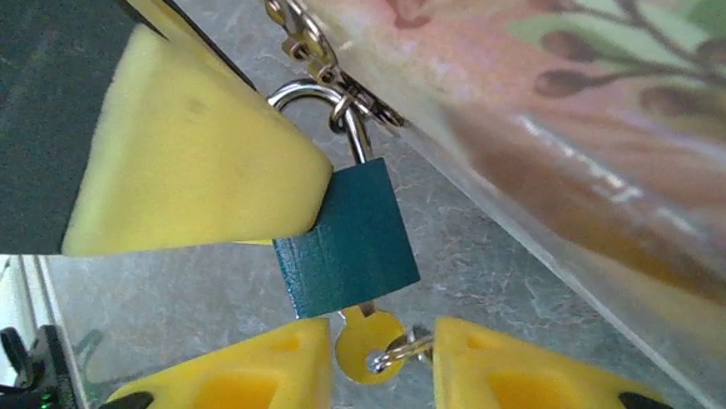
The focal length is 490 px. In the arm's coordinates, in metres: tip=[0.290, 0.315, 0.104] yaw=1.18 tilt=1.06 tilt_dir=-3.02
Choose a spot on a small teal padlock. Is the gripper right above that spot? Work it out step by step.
Small teal padlock: pixel (354, 258)
Where the gripper would land: (384, 341)
Error right in the image ≈ 0.005 m, after correcting for the viewing angle (in raw pixels, the point is left of the landing spot)
Error up in the image ≈ 0.013 m
Image right, in the arm's axes = (cos(yaw), sin(yaw)) = (cos(1.18), sin(1.18)) = (0.381, 0.925)
Image up, in the arm's axes = (-sin(yaw), cos(yaw)) = (-0.925, 0.381)
Move = error right * image right + error up * image up = 0.005 * (0.381, 0.925) + 0.013 * (-0.925, 0.381) = (-0.010, 0.010) m
New position = tip + move = (0.290, 0.315) + (-0.010, 0.010) = (0.280, 0.325) m
Length of the move = sqrt((-0.010)^2 + 0.010^2) = 0.014 m
Lined up (within 0.02 m)? 0.014 < 0.02, so yes
